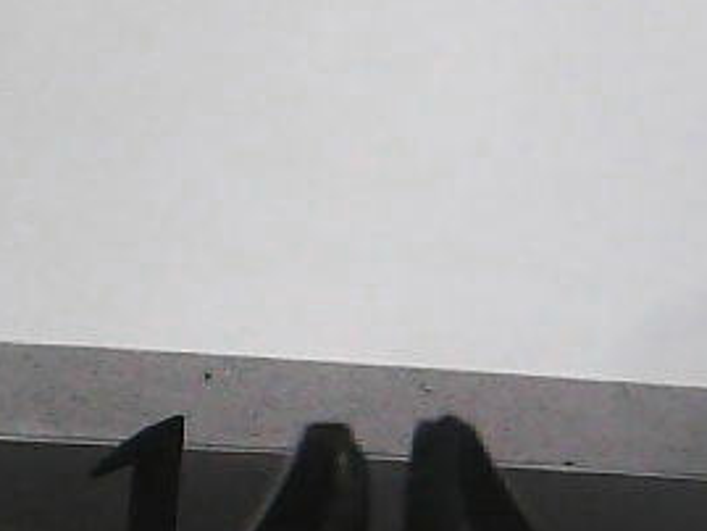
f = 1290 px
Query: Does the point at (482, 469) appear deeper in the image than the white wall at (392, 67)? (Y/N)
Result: N
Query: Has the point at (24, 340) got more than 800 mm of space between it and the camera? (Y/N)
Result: N
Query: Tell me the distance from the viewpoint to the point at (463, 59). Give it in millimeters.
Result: about 570 mm
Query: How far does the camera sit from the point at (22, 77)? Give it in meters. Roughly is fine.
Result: about 0.56 m
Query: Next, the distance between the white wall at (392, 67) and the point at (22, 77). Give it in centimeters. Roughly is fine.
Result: about 16 cm
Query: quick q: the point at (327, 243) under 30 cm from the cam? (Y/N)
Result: N
